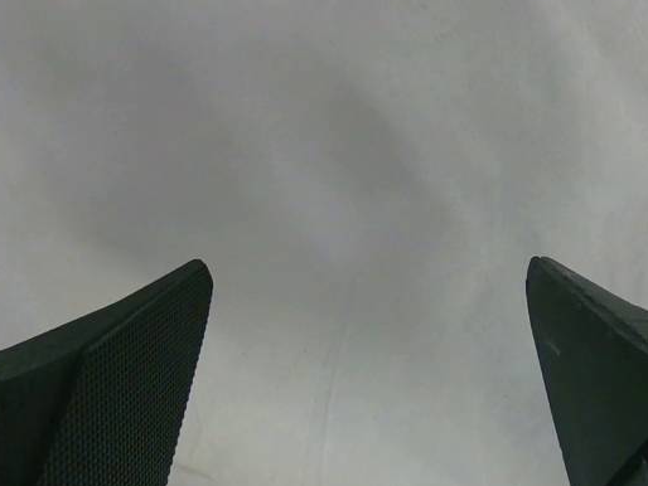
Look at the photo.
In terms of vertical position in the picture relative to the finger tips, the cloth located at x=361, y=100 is further up.
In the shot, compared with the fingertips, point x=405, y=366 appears lower.
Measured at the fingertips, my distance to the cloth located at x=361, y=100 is 0.06 m.
